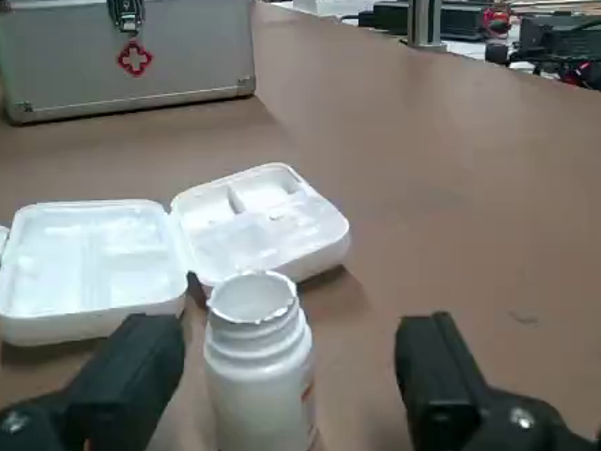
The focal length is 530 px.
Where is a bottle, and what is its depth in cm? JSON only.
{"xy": [256, 372], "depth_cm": 14.7}
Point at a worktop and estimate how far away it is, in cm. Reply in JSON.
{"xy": [498, 181], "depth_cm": 35.8}
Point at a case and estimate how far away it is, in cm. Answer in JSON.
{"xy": [117, 26], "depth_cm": 50.7}
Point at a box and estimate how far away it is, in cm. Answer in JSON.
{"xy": [171, 250], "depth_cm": 26.1}
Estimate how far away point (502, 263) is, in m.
0.264
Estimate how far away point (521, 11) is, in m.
1.252
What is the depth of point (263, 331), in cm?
14.7
